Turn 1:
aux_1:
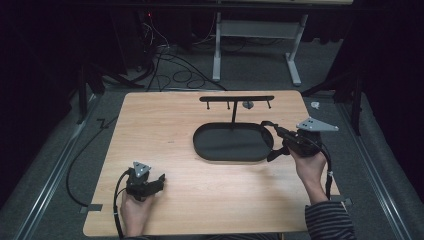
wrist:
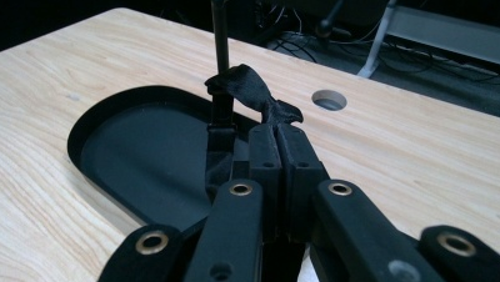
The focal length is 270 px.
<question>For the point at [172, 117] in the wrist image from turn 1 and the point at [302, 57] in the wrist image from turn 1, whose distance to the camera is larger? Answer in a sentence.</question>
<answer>Of the point at [172, 117] in the wrist image from turn 1 and the point at [302, 57] in the wrist image from turn 1, the one farther from the camera is the point at [302, 57] in the wrist image from turn 1.</answer>
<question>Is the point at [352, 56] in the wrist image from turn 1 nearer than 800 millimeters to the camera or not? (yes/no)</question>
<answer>no</answer>
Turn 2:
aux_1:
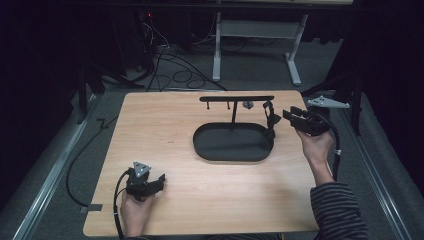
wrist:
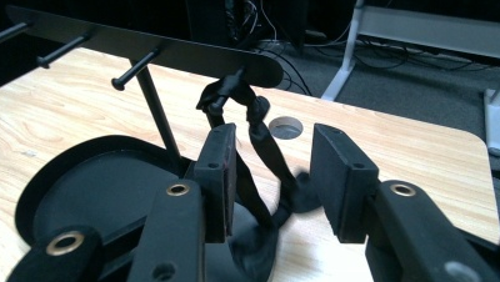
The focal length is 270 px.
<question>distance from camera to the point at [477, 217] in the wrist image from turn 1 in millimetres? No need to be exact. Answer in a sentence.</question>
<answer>The camera is separated from the point at [477, 217] in the wrist image from turn 1 by 259 millimeters.</answer>
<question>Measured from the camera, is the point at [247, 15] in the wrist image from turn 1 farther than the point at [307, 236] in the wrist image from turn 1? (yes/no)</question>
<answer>yes</answer>
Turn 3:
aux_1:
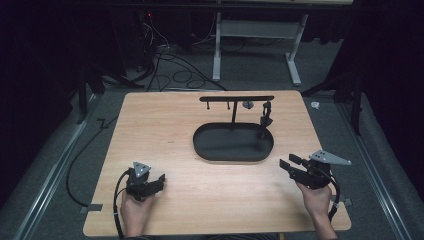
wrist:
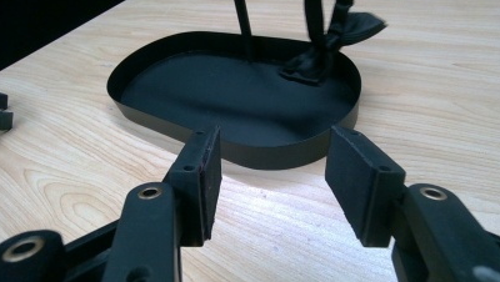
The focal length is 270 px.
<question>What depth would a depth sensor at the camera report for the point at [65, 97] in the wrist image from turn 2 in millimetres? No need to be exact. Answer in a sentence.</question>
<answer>Judging by eye, the point at [65, 97] in the wrist image from turn 2 is 483 millimeters from the camera.</answer>
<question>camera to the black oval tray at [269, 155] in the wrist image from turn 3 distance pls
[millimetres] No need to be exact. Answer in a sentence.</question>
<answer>From where the picture was taken, the black oval tray at [269, 155] in the wrist image from turn 3 is about 207 millimeters away.</answer>
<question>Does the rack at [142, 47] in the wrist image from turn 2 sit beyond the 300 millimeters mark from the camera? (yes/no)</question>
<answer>no</answer>
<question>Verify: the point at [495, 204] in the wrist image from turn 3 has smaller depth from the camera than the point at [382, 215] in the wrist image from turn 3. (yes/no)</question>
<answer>no</answer>
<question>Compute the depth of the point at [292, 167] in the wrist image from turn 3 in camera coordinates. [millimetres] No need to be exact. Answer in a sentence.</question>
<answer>The point at [292, 167] in the wrist image from turn 3 sits 219 millimeters from the camera.</answer>
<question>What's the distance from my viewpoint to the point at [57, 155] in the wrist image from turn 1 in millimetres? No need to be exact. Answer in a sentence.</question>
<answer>The distance between the lens and the point at [57, 155] in the wrist image from turn 1 is 315 millimeters.</answer>
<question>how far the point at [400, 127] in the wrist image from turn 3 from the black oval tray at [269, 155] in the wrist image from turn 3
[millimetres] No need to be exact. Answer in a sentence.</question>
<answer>distance from the point at [400, 127] in the wrist image from turn 3 to the black oval tray at [269, 155] in the wrist image from turn 3 is roughly 116 millimeters</answer>
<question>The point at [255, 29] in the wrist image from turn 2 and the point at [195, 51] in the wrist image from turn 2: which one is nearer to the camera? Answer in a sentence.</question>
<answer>Measured from the camera, the closer of the point at [255, 29] in the wrist image from turn 2 and the point at [195, 51] in the wrist image from turn 2 is the point at [195, 51] in the wrist image from turn 2.</answer>
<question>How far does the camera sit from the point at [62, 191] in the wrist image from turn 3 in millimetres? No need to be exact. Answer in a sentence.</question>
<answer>The point at [62, 191] in the wrist image from turn 3 lies at roughly 254 millimeters from the camera.</answer>
